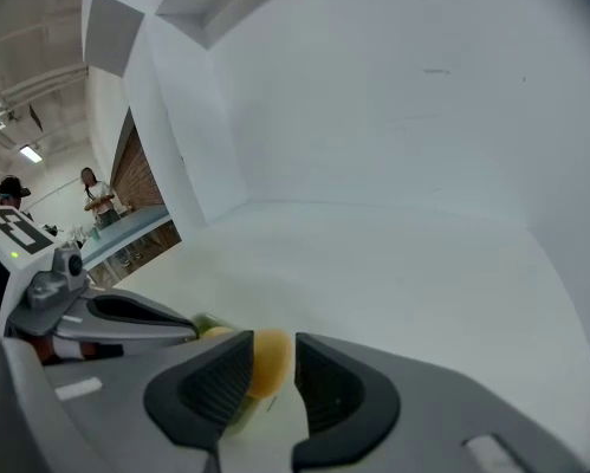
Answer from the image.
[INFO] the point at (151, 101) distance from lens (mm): 378
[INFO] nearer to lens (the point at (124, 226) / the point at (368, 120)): point at (368, 120)
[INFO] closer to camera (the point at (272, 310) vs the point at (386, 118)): point at (272, 310)
